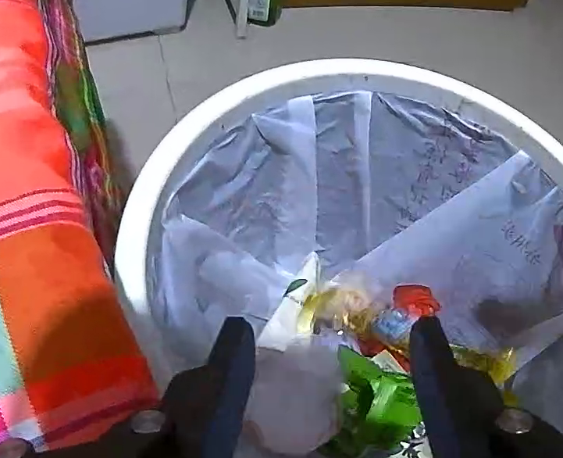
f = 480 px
Seen from the camera, the spot at pixel (436, 303) lies at a depth of 0.325 m.
The real-world distance between the spot at pixel (241, 363) and the spot at pixel (410, 204) is approximately 0.236 m.
Between the spot at pixel (410, 204) and the spot at pixel (505, 11), the one lying at greater depth is the spot at pixel (505, 11).
The spot at pixel (486, 302) has a depth from the camera of 0.296 m.
The camera sees the spot at pixel (251, 10) at a depth of 0.999 m.
The z-distance from the camera to the spot at pixel (155, 204) is 0.188 m.
